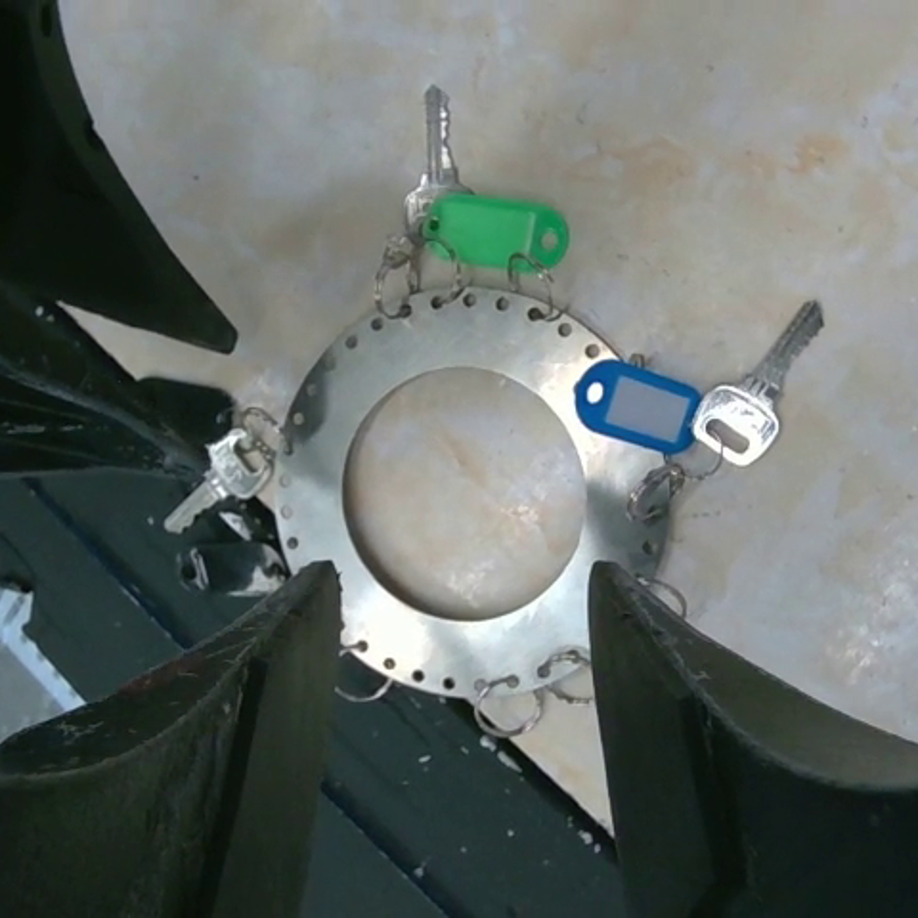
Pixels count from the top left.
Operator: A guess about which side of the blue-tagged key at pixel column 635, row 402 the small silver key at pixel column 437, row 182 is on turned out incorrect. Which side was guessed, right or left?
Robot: Right.
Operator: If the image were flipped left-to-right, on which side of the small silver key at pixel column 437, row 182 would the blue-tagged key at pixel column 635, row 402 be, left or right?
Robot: Left.
